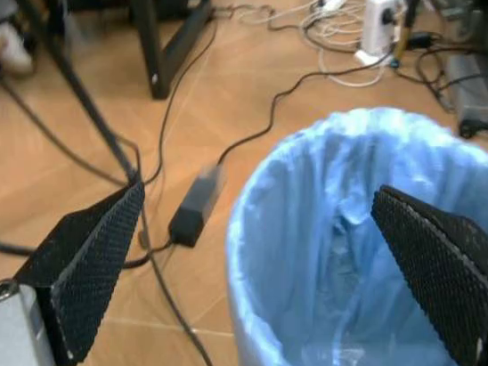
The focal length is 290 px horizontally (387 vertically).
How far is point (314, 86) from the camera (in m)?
0.909
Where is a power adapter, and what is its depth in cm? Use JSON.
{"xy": [189, 220], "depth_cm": 56.1}
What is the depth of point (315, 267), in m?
0.337
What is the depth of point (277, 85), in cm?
94.4
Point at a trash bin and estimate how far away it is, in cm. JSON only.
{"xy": [323, 306], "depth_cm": 37.6}
